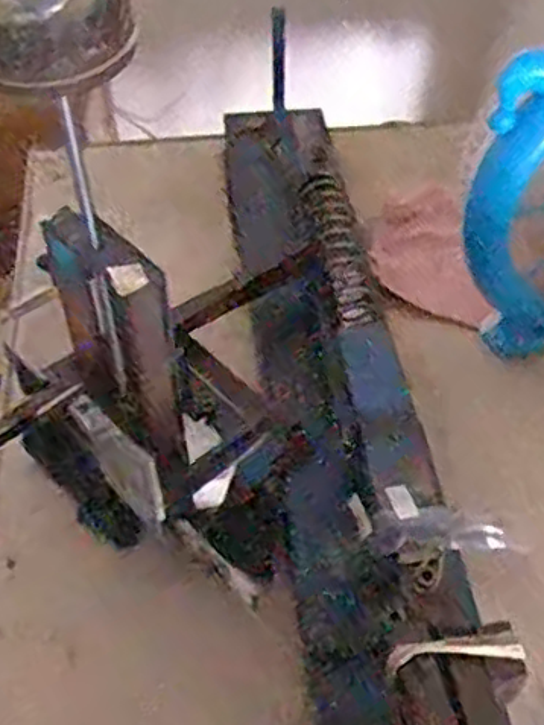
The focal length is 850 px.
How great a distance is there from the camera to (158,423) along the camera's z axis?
0.462 metres

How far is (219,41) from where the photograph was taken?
1218 millimetres

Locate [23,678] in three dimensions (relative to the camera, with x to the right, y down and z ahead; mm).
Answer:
(-143, 182, 517)

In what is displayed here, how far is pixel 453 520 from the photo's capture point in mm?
404

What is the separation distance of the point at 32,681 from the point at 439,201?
1.715 ft

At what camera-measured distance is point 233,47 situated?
1.258 m

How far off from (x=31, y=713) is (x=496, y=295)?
1.440ft

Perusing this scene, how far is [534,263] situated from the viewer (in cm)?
66.3

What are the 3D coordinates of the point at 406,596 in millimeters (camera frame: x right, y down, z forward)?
(62, 107, 394)

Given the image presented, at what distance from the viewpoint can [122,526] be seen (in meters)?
0.576

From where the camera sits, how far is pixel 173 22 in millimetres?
1128

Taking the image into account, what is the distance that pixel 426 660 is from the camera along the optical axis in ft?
1.175

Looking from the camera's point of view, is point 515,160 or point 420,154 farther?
point 420,154

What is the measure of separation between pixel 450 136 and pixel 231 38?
47.2cm

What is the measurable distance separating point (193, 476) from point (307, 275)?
0.207 meters

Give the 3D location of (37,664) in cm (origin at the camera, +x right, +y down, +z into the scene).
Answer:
(-13.7, 17.7, 52.3)

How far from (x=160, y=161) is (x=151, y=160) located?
1.5cm

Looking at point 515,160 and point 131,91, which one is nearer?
point 515,160

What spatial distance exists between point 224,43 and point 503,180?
76.1 centimetres

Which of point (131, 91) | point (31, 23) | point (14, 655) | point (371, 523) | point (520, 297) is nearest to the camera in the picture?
point (31, 23)

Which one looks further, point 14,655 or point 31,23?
point 14,655

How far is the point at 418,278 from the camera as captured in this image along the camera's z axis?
741mm

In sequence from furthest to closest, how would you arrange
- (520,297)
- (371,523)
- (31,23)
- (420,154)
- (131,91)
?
(131,91) > (420,154) > (520,297) > (371,523) > (31,23)
